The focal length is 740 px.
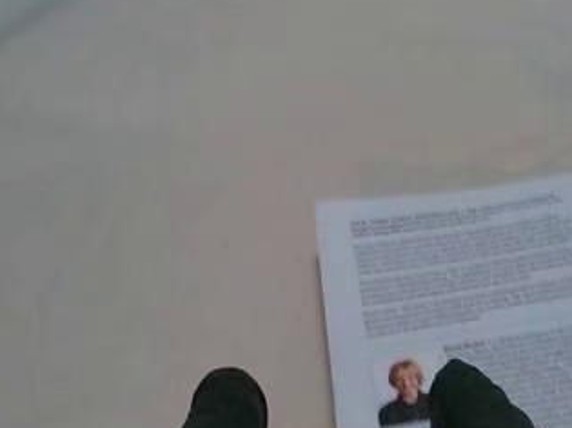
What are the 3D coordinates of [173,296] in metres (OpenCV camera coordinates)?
(-0.071, 0.053, 0.470)

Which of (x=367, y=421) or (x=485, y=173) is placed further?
(x=485, y=173)

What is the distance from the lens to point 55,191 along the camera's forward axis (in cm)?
60.2

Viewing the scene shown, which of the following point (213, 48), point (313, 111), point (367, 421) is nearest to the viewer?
point (367, 421)

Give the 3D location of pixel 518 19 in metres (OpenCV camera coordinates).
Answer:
(0.157, -0.131, 0.511)

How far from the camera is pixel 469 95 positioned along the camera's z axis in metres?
0.479

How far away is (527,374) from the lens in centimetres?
31.5

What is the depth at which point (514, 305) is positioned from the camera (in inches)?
13.53

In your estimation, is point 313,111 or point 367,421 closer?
point 367,421

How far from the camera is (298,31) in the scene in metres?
0.607

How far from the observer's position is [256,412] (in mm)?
95

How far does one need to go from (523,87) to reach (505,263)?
15.0 cm

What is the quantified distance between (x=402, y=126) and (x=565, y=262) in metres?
0.161

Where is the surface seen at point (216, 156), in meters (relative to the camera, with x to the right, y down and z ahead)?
(-0.050, -0.040, 0.543)

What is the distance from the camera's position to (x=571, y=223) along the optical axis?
1.230 ft

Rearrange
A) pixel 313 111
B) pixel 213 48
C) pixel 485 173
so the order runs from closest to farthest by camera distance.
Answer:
pixel 485 173
pixel 313 111
pixel 213 48

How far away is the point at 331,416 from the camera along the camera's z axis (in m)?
0.368

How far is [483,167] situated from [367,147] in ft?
0.266

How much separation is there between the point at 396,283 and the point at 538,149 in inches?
5.08

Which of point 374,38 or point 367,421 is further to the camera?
point 374,38

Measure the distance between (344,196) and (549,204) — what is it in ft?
0.416

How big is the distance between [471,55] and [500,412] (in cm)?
44.8

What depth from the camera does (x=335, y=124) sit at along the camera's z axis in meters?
0.512
